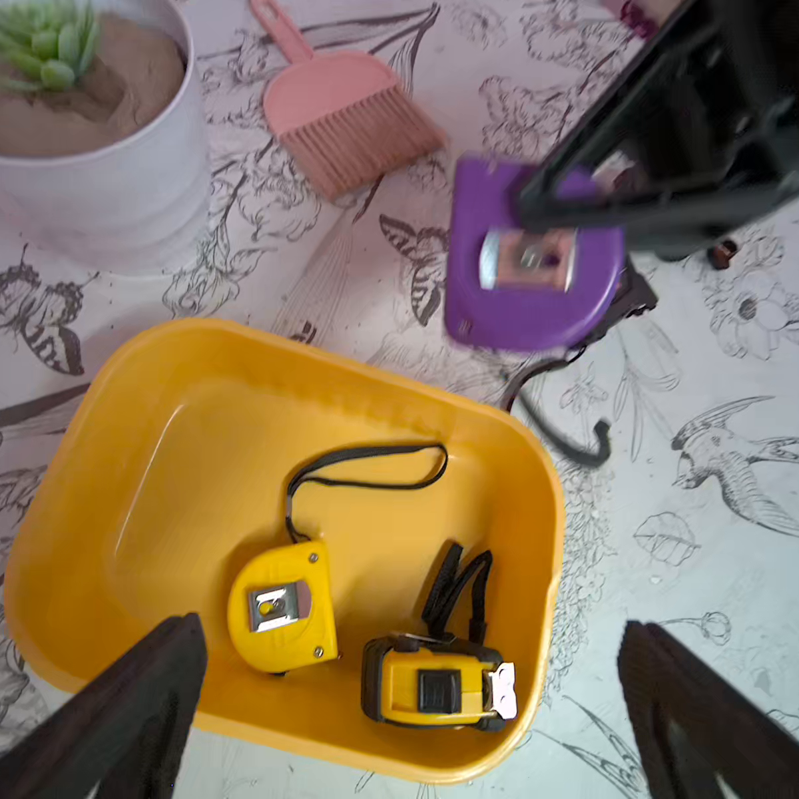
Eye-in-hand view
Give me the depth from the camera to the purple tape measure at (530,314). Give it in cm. About 16.7 centimeters
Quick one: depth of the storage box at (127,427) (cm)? About 24.0 centimeters
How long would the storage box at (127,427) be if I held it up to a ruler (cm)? About 24.0 centimeters
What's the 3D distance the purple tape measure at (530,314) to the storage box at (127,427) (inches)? About 8.5 inches
